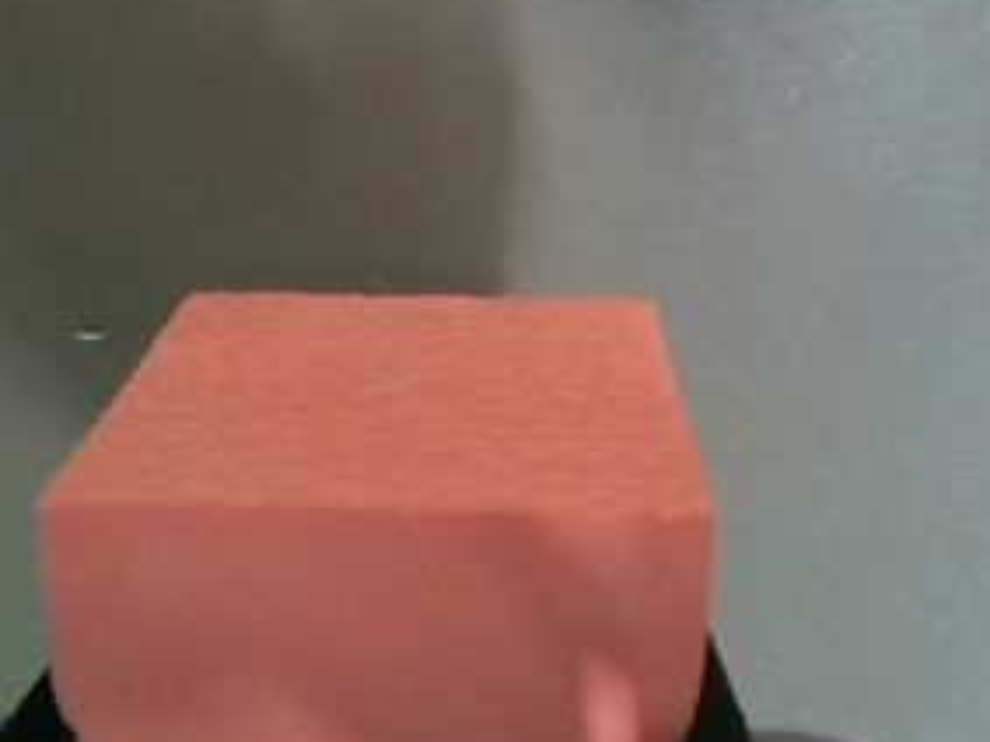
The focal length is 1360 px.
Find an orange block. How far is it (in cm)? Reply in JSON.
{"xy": [379, 547], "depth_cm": 11.2}
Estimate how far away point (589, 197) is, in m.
0.211
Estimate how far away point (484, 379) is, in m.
0.139
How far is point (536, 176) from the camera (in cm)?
20.9
